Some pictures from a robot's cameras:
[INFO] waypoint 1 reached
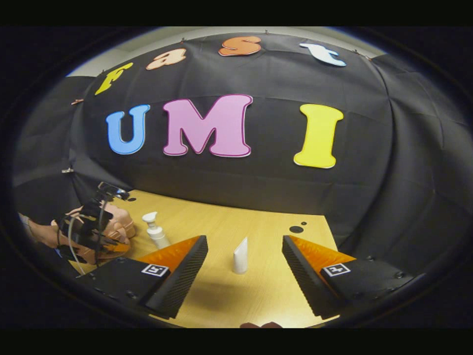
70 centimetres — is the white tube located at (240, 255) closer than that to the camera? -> yep
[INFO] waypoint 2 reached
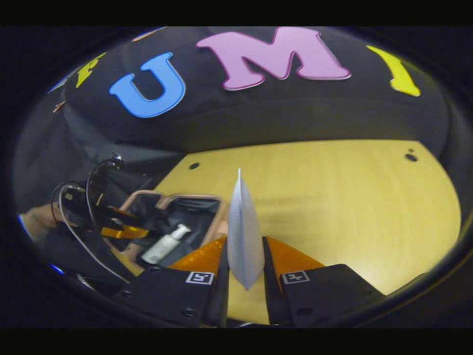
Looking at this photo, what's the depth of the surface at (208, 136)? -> about 59.4 centimetres
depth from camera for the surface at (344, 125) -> about 38.7 centimetres
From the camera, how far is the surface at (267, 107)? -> about 43.4 centimetres
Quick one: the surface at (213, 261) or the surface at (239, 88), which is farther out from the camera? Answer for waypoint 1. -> the surface at (239, 88)
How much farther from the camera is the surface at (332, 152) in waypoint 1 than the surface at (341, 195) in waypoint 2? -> 14.6 centimetres
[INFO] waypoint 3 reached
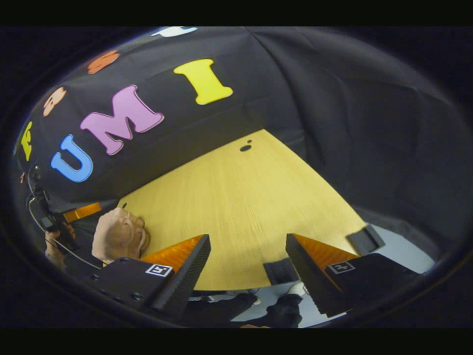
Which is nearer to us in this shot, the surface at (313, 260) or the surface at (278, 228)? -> the surface at (313, 260)
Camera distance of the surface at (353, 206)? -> about 79.4 centimetres
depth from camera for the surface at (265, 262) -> about 26.0 centimetres
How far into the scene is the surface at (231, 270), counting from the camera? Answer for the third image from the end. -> about 34.1 centimetres
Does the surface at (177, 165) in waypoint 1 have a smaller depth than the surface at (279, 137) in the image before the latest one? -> nope
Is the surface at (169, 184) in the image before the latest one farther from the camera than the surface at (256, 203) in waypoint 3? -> yep
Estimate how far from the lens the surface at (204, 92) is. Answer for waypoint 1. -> about 47.3 centimetres
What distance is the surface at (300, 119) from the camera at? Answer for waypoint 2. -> about 43.8 centimetres
